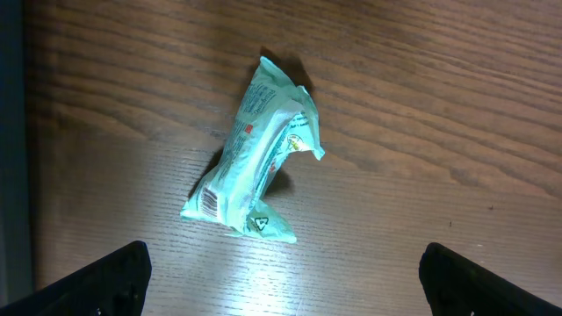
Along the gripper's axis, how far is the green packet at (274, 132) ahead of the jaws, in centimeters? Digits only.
8.7

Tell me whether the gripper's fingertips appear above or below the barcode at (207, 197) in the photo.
below

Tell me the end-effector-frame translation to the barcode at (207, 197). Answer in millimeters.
left 48 / down 30 / forward 82

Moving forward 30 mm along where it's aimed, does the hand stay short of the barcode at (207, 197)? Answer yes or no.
yes

